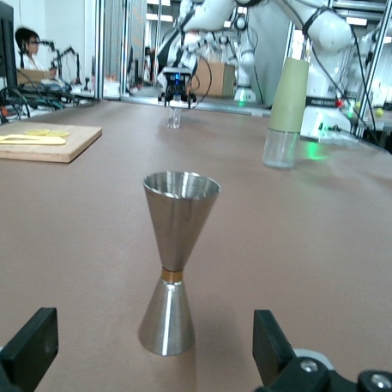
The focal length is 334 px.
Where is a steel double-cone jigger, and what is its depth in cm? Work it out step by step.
Location: (175, 259)
Opposite edges: (177, 355), (182, 172)
Span in pixels = sqrt((182 - 177)**2 + (355 - 172)**2) = 183 px
Real span ~ 12.1 cm
Depth = focal length * real span / span in pixels = 334 * 12.1 / 183 = 22.1 cm
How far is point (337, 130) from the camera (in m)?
1.160
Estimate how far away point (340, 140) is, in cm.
115.1
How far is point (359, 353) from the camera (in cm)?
23.3
